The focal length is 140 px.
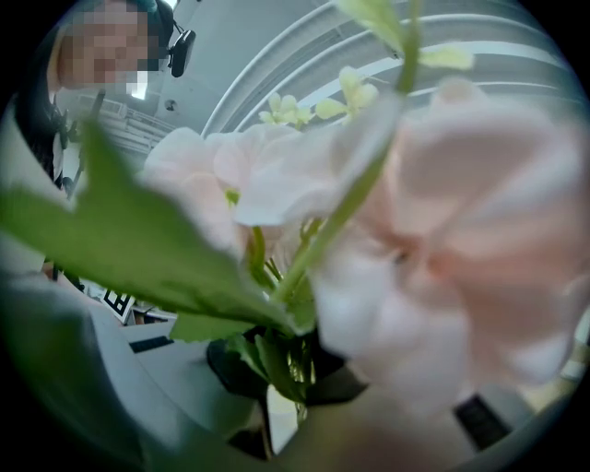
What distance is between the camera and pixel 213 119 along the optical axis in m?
0.665
